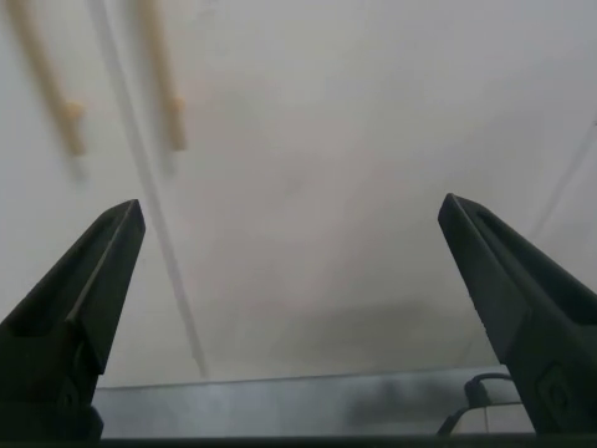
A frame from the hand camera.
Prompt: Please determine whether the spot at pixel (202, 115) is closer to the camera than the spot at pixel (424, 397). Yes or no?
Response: Yes.

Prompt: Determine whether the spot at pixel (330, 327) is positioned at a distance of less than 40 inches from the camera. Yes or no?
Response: Yes.

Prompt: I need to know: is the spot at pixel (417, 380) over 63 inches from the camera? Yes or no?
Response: No.

